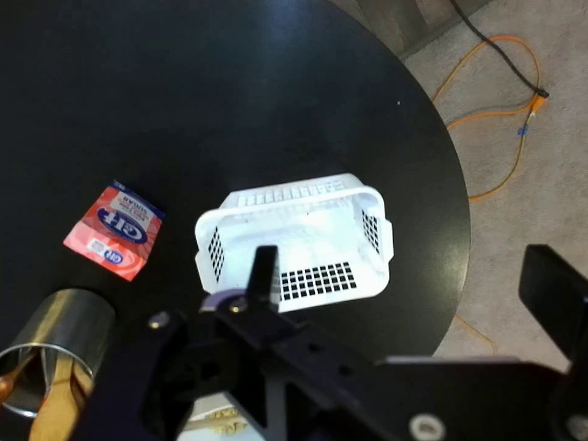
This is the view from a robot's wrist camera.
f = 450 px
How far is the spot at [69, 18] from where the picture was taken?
Somewhere near 63.5 cm.

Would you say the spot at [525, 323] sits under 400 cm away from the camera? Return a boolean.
true

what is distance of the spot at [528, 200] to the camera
It's roughly 162.1 cm from the lens.

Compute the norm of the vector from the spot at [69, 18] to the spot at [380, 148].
The distance is about 49.0 cm.

